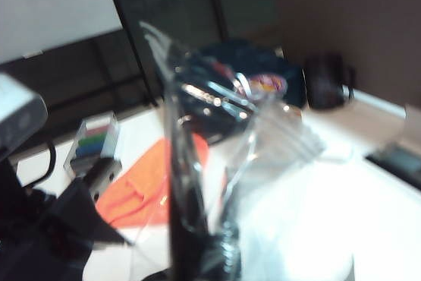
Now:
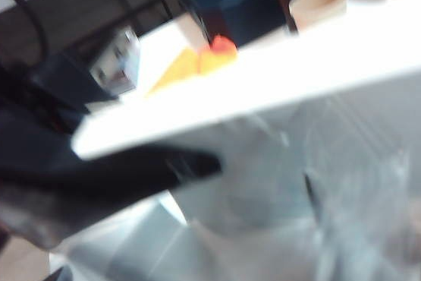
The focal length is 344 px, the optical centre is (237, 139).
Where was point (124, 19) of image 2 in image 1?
[105, 90]
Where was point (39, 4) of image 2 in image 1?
[22, 66]
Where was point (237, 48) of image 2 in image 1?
[209, 146]
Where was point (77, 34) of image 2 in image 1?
[55, 98]
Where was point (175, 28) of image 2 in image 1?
[154, 117]
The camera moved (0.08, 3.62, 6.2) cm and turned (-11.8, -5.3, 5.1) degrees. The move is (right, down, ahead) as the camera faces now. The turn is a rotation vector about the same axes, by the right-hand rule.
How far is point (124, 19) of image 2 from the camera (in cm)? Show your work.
In image 1: (105, 90)
Lens distortion: small
Corrected for the turn = (105, 90) rotated by (11.8, 5.3, -5.1) degrees = (128, 28)
Disparity in y = 28 - 19 = 9 px, too small to triangulate
Depth by eye ≈ 244.7 cm
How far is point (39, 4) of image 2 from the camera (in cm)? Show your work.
In image 1: (22, 66)
Lens distortion: small
Corrected for the turn = (22, 66) rotated by (11.8, 5.3, -5.1) degrees = (44, 13)
Disparity in y = 13 - 4 = 9 px, too small to triangulate
Depth by eye ≈ 219.4 cm
